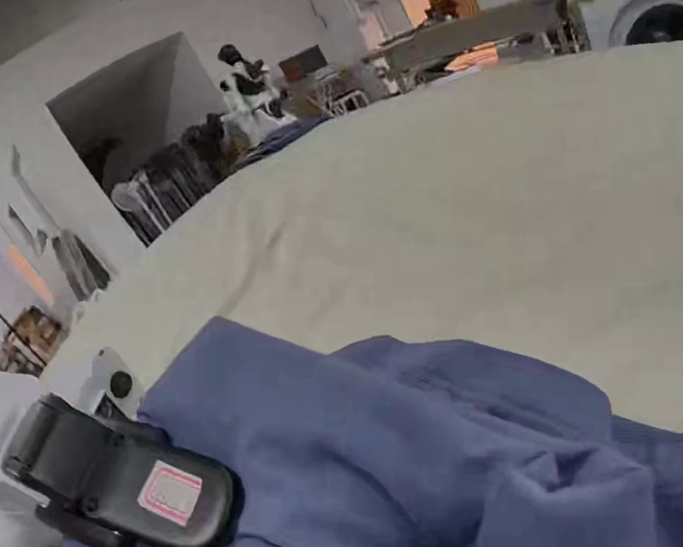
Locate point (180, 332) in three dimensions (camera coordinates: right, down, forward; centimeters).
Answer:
(-15.3, 4.8, 36.2)

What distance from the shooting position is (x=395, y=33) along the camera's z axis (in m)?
5.81

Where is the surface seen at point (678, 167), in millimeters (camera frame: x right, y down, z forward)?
(198, -82, 185)

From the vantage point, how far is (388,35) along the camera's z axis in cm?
583.6

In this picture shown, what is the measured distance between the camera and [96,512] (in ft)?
0.37

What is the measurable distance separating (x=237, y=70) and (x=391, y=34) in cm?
335.2

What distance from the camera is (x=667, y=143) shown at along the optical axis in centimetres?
21.4

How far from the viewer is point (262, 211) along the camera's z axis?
0.55 m

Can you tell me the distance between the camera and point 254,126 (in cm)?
503.0

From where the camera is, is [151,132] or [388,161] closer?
[388,161]

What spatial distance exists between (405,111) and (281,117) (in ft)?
11.55

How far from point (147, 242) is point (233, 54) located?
7.348ft

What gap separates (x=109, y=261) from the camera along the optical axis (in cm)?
389.0

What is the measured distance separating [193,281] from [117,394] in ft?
0.92

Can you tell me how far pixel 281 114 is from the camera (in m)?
3.91

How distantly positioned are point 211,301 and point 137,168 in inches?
193.89

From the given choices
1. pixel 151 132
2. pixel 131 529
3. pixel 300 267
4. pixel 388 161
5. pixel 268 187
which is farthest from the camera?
pixel 151 132

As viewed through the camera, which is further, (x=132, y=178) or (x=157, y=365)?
(x=132, y=178)

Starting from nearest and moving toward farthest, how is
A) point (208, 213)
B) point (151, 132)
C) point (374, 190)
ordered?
point (374, 190) < point (208, 213) < point (151, 132)

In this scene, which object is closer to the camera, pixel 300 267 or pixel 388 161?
pixel 300 267

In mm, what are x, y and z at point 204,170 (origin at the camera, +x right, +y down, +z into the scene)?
(-1778, -1369, 5025)

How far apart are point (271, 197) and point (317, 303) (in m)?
0.38

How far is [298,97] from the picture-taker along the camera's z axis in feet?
15.36
